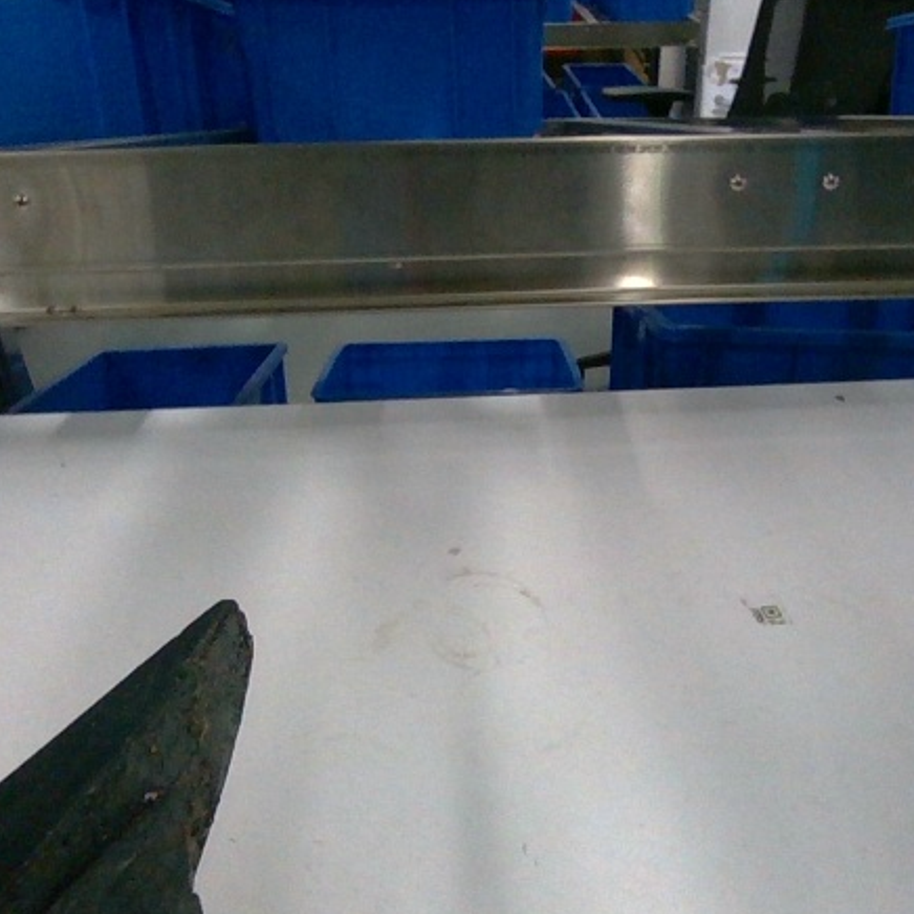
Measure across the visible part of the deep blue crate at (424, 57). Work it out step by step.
Physical size ≈ 31.1 cm
Endpoints: (247, 61), (539, 55)
Size in the image = √((539 − 247)² + (61 − 55)²) = 292 px
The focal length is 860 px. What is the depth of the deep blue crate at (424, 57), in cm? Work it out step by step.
Distance from the camera = focal length × physical size ÷ size in the image = 860 × 31.1 ÷ 292 = 91.6 cm
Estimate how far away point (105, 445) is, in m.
0.548
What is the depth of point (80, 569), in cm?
43.6
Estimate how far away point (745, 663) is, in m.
0.378
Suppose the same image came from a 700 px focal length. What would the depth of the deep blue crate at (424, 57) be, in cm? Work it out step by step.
Distance from the camera = focal length × physical size ÷ size in the image = 700 × 31.1 ÷ 292 = 74.6 cm
